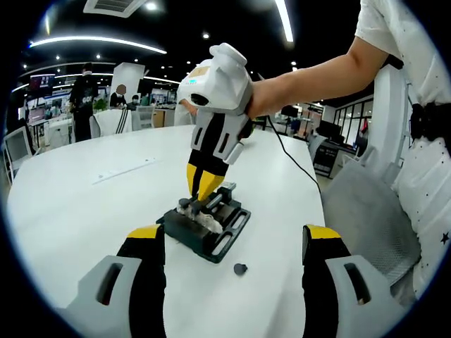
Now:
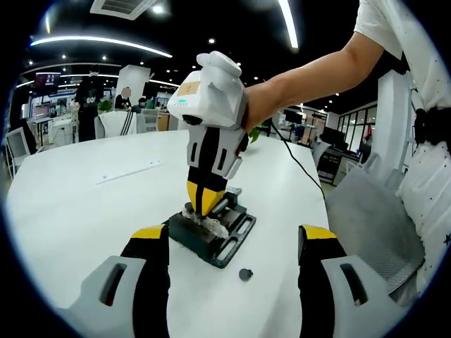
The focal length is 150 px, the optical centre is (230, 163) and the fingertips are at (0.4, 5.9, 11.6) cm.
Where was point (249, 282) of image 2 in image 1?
[244, 276]
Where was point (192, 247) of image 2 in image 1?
[187, 243]
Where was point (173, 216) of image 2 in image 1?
[167, 212]
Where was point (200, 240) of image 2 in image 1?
[194, 235]
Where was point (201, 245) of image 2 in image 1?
[196, 240]
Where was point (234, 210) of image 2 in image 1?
[228, 205]
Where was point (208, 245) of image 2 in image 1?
[203, 240]
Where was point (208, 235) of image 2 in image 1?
[202, 230]
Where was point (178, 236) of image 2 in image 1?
[173, 232]
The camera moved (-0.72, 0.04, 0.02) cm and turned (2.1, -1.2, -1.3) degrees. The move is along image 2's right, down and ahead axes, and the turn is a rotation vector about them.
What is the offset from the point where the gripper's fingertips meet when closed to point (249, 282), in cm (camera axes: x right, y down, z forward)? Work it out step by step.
In image 1: (244, 276)
Lens distortion: too large to triangulate
Depth ≈ 16.3 cm
Right of the camera ≈ 2.6 cm
Down from the camera ≈ 17.0 cm
Offset = (right, down, depth) − fingertips = (2.6, 17.0, 16.3) − (0.4, 5.9, 11.6) = (2.2, 11.1, 4.7) cm
Between the fingers? no
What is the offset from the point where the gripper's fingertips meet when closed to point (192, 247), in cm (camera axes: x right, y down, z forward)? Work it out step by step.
In image 1: (187, 243)
Lens distortion: too large to triangulate
Depth ≈ 19.6 cm
Right of the camera ≈ -5.8 cm
Down from the camera ≈ 12.8 cm
Offset = (right, down, depth) − fingertips = (-5.8, 12.8, 19.6) − (0.4, 5.9, 11.6) = (-6.2, 6.9, 8.0) cm
Between the fingers? no
